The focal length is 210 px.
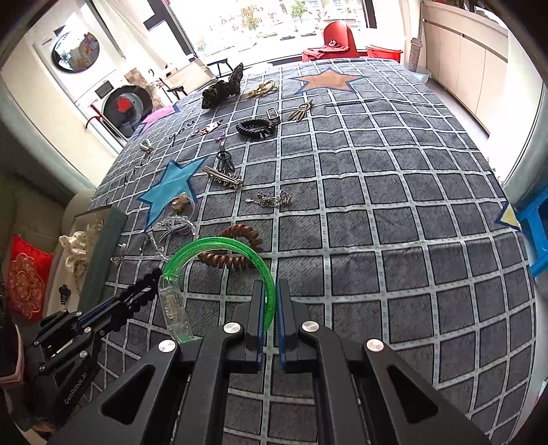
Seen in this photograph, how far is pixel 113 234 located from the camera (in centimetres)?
25.3

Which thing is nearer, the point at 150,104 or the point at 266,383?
the point at 266,383

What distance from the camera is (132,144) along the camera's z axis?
45.9cm

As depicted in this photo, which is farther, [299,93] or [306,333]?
[299,93]

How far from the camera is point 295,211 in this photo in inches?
7.59

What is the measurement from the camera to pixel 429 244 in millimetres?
138

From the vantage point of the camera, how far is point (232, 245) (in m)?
0.128

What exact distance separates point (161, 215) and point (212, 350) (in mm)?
231

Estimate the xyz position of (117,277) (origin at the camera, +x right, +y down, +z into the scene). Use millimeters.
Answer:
(-203, 58, 228)

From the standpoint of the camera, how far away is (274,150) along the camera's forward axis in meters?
0.243

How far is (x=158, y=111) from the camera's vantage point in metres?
0.530

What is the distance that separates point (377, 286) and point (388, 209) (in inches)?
2.79

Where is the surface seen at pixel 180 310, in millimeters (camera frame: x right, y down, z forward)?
(-61, 53, 131)

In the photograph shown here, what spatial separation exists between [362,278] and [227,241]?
0.103 m

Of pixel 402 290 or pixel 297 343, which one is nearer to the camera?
pixel 297 343

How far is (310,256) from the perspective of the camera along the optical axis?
0.167 m

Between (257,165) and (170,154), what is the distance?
0.195 metres
